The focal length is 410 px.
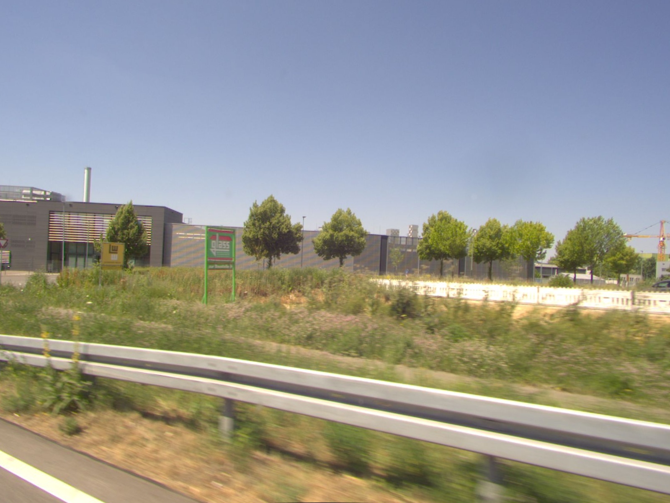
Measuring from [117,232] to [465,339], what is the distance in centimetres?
4755

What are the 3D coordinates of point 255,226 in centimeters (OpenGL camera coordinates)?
(-1045, 313, -5380)

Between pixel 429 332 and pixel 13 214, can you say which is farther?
pixel 13 214

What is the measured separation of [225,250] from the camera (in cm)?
1830

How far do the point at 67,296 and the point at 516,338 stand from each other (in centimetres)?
1945

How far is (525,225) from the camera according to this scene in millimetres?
61947

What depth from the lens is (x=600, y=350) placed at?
9561 millimetres

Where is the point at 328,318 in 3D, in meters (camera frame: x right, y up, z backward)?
(-0.21, -2.04, -13.00)

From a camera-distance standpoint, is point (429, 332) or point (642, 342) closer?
point (642, 342)

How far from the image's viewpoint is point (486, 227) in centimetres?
6657

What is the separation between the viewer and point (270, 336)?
43.2 feet

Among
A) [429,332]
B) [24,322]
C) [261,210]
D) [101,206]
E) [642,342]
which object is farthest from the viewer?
[101,206]

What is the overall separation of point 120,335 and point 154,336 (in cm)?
77

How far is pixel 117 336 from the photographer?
22.8ft

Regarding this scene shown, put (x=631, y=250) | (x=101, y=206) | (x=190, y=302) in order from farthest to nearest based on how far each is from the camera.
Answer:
(x=631, y=250)
(x=101, y=206)
(x=190, y=302)

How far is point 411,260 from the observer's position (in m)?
75.7

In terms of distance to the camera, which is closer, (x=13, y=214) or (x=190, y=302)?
(x=190, y=302)

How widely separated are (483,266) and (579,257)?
713 inches

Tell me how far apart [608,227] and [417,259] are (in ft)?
97.1

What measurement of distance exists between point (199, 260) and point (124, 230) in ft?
70.7

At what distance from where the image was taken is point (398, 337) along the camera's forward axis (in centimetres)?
1133

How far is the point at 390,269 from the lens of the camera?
243 feet

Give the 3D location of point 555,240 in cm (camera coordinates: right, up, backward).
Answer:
(3162, 144, -6029)
